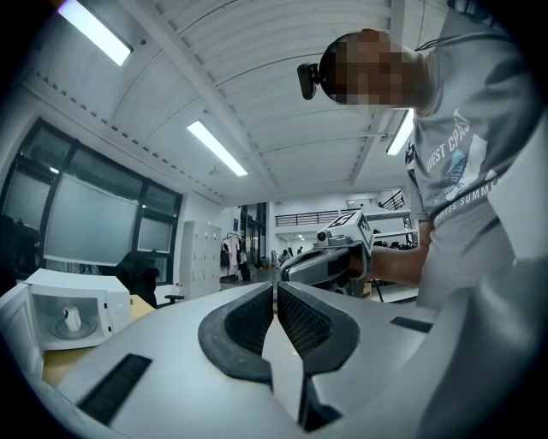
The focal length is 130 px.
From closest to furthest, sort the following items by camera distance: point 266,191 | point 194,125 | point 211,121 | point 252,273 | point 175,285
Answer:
point 194,125
point 211,121
point 175,285
point 266,191
point 252,273

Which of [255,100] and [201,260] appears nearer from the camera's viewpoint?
[255,100]

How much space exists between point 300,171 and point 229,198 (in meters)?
2.43

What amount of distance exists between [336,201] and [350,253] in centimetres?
584.7

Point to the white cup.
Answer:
[71, 318]

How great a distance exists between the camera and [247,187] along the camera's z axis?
3475 millimetres

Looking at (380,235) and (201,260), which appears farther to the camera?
(201,260)

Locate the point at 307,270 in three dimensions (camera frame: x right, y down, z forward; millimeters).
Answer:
(43, 66, 158)

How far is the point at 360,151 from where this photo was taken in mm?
2004

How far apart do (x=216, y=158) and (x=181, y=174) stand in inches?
44.29

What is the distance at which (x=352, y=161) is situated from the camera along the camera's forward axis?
7.618 ft

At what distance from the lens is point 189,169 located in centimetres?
249.2

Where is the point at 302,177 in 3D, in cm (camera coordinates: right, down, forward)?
(66.4, -101.7, 297.9)

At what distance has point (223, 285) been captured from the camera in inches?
130.67

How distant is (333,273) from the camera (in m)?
0.17

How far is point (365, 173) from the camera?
2656mm

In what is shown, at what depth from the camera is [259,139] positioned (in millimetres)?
1884

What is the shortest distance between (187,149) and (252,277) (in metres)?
4.33
